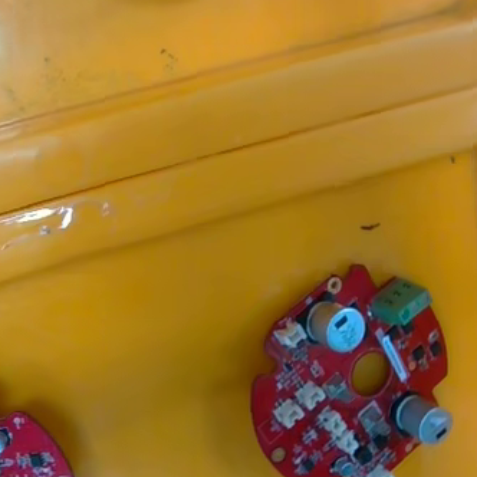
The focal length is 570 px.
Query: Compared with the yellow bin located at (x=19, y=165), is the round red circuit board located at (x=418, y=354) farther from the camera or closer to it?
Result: farther
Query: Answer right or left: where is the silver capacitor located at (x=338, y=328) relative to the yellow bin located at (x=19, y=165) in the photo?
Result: right
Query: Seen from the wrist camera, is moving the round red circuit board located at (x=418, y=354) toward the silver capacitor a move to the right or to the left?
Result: left
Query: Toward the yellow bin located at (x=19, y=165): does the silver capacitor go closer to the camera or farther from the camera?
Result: closer
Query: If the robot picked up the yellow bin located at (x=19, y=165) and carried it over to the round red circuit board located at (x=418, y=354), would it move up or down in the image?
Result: down
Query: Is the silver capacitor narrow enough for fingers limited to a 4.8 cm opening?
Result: Yes.
